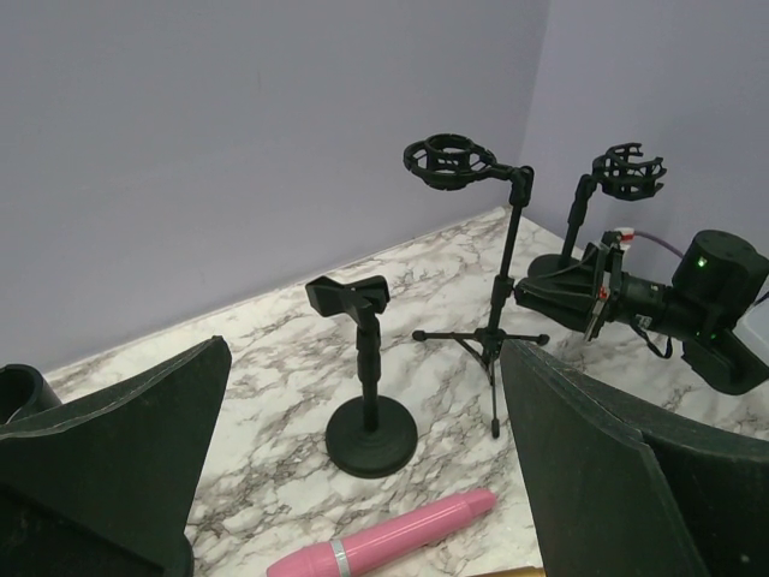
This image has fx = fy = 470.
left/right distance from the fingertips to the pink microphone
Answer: 24 mm to the left
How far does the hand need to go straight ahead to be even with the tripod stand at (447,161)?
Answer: 337 mm
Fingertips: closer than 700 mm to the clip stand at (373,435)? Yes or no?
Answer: yes
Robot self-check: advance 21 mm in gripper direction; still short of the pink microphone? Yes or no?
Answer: no
